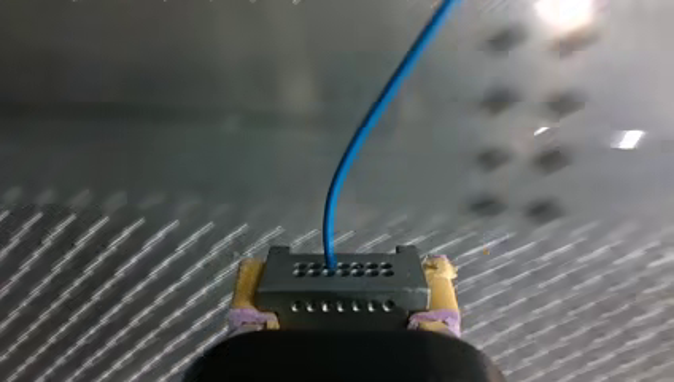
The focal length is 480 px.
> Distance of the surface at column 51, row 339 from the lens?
~12.7 in
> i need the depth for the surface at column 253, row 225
~10.7 in
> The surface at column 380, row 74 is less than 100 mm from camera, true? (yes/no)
no
